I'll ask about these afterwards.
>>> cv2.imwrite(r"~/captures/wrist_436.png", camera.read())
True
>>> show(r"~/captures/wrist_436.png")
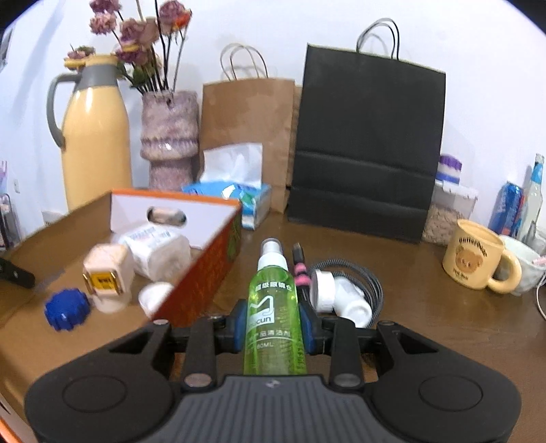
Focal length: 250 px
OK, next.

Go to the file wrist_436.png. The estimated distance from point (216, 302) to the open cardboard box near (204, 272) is 5 cm.
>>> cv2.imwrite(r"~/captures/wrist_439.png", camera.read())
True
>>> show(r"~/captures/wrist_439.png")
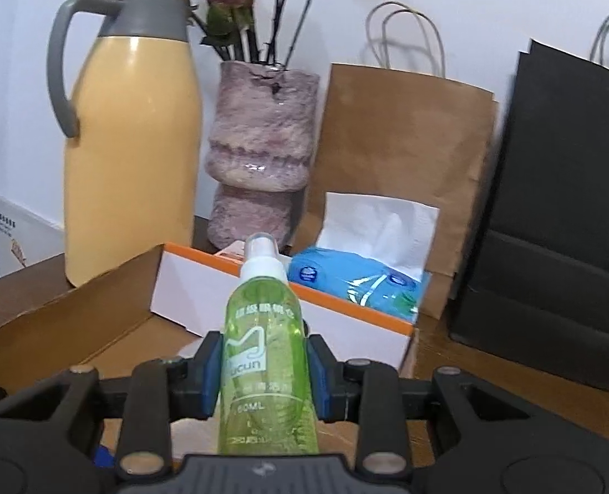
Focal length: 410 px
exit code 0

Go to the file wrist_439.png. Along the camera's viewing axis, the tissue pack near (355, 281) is 39 cm out.
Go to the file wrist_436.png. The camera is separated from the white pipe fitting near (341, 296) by 22 cm.
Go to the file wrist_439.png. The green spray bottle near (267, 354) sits 12 cm from the camera.
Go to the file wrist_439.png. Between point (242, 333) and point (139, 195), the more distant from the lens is point (139, 195).
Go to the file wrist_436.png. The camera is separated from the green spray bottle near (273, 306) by 12 cm.
